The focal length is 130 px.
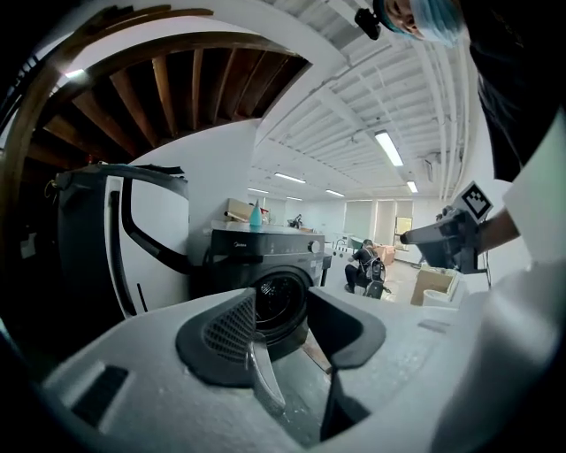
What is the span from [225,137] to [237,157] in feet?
1.096

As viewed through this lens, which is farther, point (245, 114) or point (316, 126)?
point (316, 126)

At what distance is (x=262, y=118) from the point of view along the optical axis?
1.767m

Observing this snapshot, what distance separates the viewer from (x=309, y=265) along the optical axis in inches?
26.84

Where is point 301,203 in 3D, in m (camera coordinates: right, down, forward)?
(0.939, -1.004, 6.785)

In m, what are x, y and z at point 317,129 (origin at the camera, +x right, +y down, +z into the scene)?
(0.632, -1.739, 2.134)

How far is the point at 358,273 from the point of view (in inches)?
79.70

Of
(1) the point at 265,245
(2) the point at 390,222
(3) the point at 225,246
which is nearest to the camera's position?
(3) the point at 225,246

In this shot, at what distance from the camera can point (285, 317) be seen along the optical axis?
681 millimetres

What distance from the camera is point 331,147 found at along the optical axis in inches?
104.34

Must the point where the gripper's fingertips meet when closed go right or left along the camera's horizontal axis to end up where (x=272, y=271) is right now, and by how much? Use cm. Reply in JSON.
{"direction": "left", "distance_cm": 5.3}

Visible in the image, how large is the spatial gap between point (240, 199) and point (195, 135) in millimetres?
1096

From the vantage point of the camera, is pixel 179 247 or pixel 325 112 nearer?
pixel 179 247

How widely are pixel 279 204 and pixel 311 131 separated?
4.551m

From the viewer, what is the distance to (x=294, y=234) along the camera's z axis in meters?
0.623

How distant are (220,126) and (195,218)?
133.0 cm

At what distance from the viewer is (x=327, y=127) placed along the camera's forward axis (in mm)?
2034

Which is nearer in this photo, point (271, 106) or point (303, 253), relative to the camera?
point (303, 253)

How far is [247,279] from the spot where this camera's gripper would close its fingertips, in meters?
0.468

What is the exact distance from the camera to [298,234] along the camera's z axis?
0.634 m

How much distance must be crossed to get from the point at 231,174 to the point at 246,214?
0.620 m

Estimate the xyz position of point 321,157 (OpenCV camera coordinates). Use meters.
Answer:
(1.008, -1.714, 3.212)

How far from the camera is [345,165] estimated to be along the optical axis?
3.332m

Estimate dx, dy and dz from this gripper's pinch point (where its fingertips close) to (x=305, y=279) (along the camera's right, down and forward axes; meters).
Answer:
(0.115, 0.250, 0.576)

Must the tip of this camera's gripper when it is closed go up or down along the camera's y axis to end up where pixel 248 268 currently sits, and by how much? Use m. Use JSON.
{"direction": "down", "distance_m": 0.130}

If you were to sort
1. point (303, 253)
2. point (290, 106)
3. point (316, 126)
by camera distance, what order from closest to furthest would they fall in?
point (303, 253) < point (290, 106) < point (316, 126)

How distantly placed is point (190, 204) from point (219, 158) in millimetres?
736
